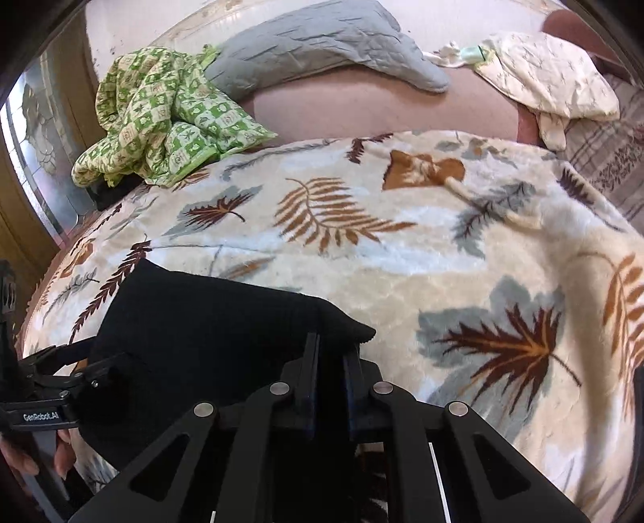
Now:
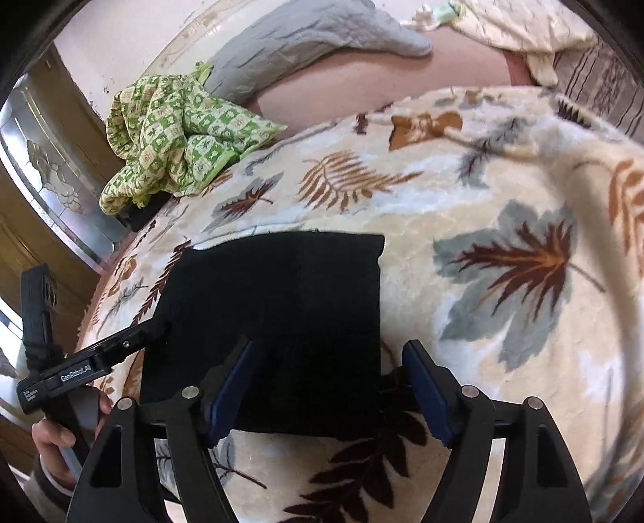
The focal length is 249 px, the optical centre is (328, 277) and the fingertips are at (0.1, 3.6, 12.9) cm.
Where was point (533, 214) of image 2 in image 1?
[526, 296]
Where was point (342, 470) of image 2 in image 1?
out of view
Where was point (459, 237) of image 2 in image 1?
[446, 312]
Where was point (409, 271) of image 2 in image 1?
[389, 345]
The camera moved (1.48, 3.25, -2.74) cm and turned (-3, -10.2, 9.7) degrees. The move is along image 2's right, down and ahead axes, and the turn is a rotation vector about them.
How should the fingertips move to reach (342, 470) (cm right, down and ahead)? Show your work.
Same point in image 1: out of view, so can't triangulate
Estimated depth ≈ 11.2 cm
Right of the camera ≈ 0.8 cm
Down from the camera ≈ 11.2 cm
From the fingertips = (right, down, depth) − fingertips = (0.8, 11.2, 11.2) − (0.1, 3.6, 12.9) = (0.7, 7.6, -1.7) cm
Would the fingertips close on that exact spot? no
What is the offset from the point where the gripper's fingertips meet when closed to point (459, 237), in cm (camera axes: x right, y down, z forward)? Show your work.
Same point in image 1: (446, 312)
Lens distortion: large, but it mostly cancels out here
Without the rotation = (446, 312) rotated by (3, 10.2, -9.7) degrees = (509, 275)
Shift in x = 509 − 459 = 50 px
Pixels from centre = 509 − 328 = 181 px
Depth = (focal length × move right − pixels from centre × move ahead) ÷ shift = (249 × 1.48 − 181 × (-2.74)) ÷ 50 = (368.52 − (-495.94)) ÷ 50 = 864.46 ÷ 50 = 17.3 cm
Right of the camera ≈ 10.2 cm
Down from the camera ≈ -3.1 cm
From the fingertips = (right, down, depth) − fingertips = (10.2, -3.1, 17.3) − (0.1, 3.6, 12.9) = (10.1, -6.7, 4.4) cm
Would the fingertips close on that exact spot? no
